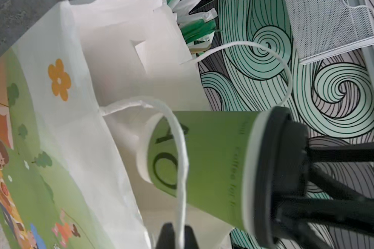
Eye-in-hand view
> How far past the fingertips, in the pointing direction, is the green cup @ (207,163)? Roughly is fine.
Approx. 7cm
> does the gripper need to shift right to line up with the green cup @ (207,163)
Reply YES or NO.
YES
